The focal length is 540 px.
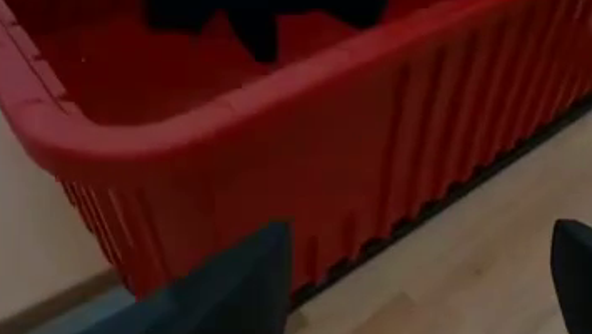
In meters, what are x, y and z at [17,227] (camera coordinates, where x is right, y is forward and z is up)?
(-0.199, 0.427, -0.044)

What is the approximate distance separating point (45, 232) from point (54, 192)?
0.037 meters

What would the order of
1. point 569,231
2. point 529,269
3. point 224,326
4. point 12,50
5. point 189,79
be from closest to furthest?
point 224,326 < point 569,231 < point 12,50 < point 529,269 < point 189,79

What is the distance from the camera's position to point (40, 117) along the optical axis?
8.43 inches

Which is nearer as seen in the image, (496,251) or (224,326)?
(224,326)

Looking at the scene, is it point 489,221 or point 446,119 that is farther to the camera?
point 489,221

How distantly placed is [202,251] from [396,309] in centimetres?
19.8

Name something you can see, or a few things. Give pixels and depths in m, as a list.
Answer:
- bin (344, 117): 0.273 m

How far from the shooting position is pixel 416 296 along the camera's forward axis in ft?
1.404

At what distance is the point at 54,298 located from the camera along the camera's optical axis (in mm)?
394

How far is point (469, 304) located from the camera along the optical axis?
0.422 meters

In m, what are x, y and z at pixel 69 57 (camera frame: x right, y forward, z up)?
(-0.220, 0.567, 0.108)

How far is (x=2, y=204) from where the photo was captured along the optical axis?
44.2 cm

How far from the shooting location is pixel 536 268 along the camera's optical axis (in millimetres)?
444

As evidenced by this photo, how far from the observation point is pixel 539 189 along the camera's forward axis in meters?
0.507

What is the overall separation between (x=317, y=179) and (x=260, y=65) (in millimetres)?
294

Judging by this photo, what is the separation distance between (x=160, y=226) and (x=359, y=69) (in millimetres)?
116

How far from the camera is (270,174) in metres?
0.268
